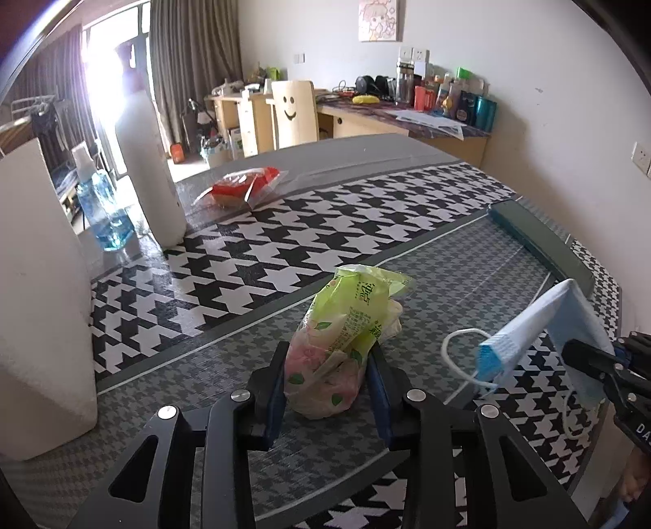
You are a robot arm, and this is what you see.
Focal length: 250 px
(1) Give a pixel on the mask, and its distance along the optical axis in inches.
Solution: column 541, row 321, 3.7 inches
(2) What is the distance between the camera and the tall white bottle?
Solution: 5.7 inches
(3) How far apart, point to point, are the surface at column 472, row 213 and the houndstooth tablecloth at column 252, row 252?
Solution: 9.3 inches
